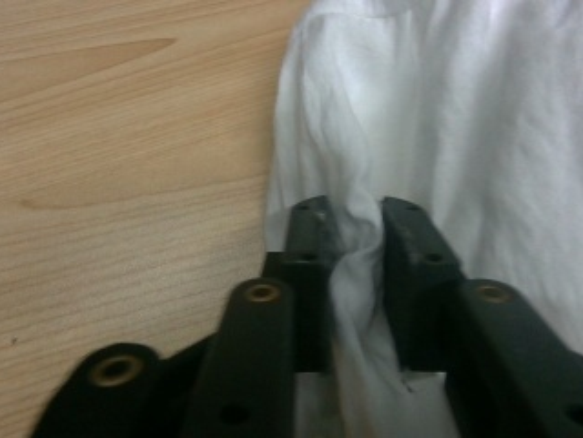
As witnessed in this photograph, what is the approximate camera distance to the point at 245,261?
0.12 meters

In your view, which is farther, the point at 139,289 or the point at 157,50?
the point at 157,50

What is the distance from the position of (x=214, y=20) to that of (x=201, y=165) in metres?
0.06

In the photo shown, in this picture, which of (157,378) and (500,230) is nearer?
(157,378)

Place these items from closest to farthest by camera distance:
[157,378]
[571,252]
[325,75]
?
1. [157,378]
2. [571,252]
3. [325,75]

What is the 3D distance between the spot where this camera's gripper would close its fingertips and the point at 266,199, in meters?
0.03

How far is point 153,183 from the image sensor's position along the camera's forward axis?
0.13m

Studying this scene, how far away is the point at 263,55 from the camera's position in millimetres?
145

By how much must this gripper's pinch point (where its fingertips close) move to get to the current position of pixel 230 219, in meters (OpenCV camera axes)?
(-0.035, -0.007, 0.007)

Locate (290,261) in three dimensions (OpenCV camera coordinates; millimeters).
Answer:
(0, 8, 77)

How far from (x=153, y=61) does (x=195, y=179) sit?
0.172 ft

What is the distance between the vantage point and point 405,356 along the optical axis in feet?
0.26

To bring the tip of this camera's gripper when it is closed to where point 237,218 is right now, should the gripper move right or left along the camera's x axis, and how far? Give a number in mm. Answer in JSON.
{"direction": "left", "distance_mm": 33}

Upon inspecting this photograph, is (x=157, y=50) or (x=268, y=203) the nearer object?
(x=268, y=203)

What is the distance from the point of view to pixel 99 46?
148 millimetres

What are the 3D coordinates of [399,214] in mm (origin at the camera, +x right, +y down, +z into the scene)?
(25, -1, 91)

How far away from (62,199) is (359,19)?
0.378 ft

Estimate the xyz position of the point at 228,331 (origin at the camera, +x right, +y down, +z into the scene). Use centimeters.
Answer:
(-1.0, 1.8, 6.4)

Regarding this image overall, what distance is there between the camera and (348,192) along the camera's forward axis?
0.10 metres

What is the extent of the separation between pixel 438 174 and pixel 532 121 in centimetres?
3.7

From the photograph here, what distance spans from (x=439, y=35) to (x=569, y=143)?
57mm

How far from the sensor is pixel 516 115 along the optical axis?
0.383ft

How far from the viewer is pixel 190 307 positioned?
0.361 feet

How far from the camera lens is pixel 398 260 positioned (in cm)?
8.2

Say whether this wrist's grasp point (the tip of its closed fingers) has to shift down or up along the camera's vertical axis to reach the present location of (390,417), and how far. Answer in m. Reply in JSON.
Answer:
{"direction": "down", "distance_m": 0.033}

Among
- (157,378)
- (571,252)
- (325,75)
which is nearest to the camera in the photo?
(157,378)

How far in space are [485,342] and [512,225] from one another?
1.97 inches
